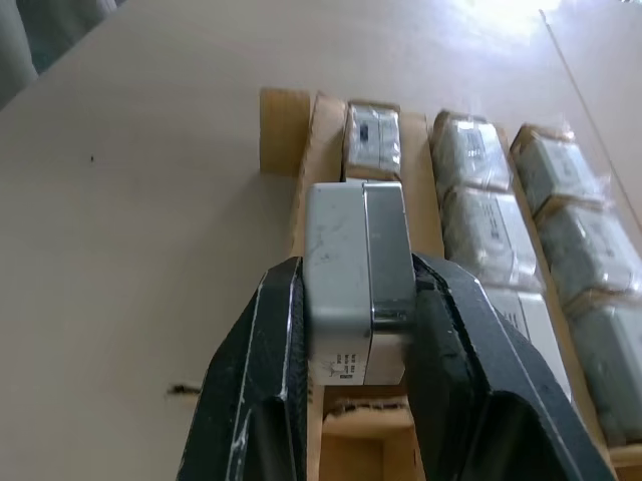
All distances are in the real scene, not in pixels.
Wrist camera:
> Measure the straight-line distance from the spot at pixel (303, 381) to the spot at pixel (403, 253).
3.4 centimetres
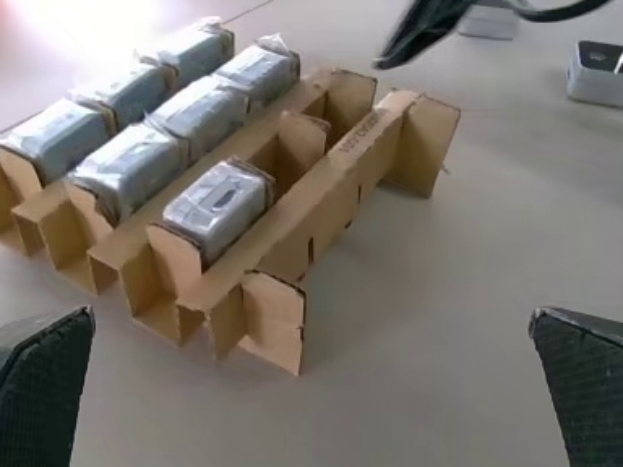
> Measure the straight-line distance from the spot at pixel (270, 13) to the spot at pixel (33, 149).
26.9 centimetres
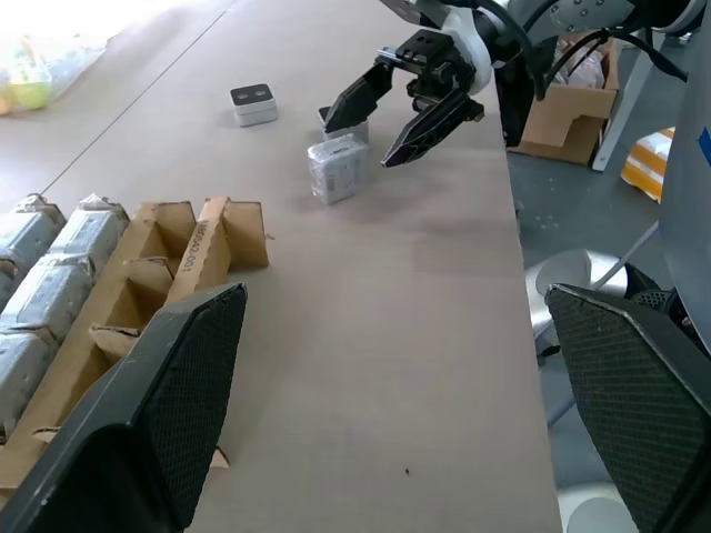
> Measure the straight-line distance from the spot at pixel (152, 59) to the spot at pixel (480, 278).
50.3 centimetres
